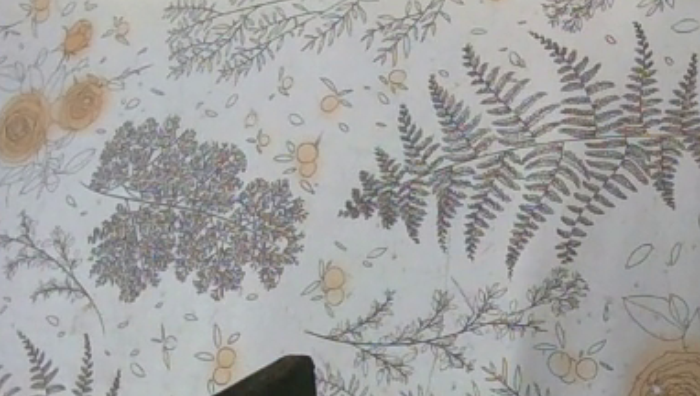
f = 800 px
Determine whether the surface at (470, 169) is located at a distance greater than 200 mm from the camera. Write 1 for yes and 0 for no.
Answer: 1
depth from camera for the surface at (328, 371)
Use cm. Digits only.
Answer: 33.0
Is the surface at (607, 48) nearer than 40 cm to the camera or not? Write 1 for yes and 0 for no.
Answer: 1
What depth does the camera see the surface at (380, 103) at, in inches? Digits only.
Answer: 13.9
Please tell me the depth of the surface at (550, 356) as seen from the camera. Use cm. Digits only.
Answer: 28.4
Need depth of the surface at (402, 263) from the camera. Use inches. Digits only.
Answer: 12.9
